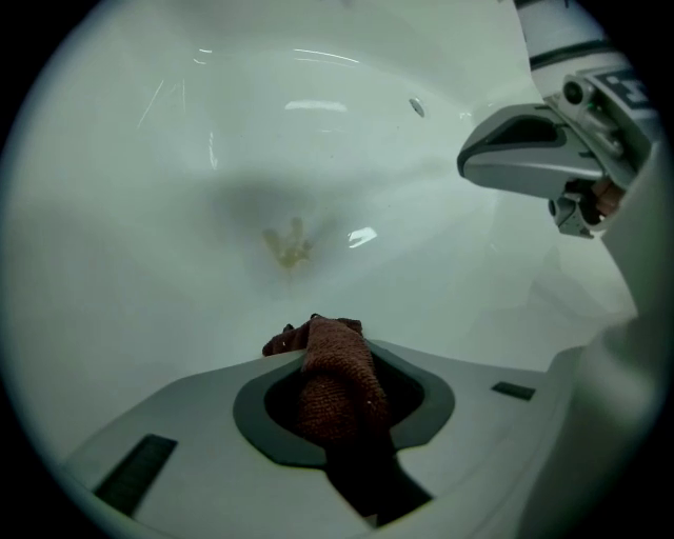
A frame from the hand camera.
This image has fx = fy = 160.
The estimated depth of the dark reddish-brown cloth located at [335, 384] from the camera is 7 centimeters.
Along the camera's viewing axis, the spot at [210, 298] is 14 centimeters out.
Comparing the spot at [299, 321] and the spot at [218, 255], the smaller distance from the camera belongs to the spot at [218, 255].
